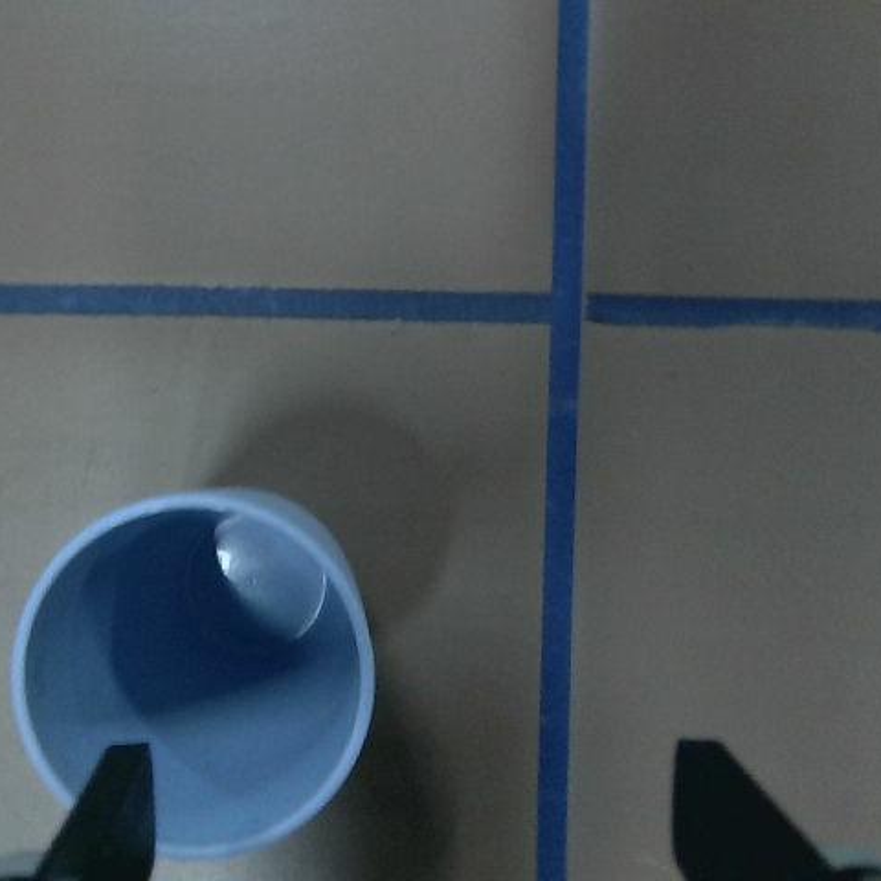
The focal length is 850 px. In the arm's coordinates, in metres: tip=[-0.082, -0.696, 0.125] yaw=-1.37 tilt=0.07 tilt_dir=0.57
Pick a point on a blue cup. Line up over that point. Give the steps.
Blue cup: pixel (193, 628)
Going straight down, the gripper lands at: (399, 602)
Offset right in the picture ~ -0.067 m
Offset up in the picture ~ -0.006 m
Picture right, in the arm's axes = (cos(yaw), sin(yaw)) = (cos(-1.37), sin(-1.37)) = (0.199, -0.980)
Picture up, in the arm's axes = (-sin(yaw), cos(yaw)) = (0.980, 0.199)
Move = offset right * picture right + offset up * picture up = -0.067 * (0.199, -0.980) + (-0.006) * (0.980, 0.199) = (-0.019, 0.064) m
New position = tip + move = (-0.082, -0.696) + (-0.019, 0.064) = (-0.101, -0.632) m
Length of the move = sqrt((-0.019)**2 + 0.064**2) = 0.067 m
Lined up before moving (within 0.02 m)? 0.067 >= 0.02, so no
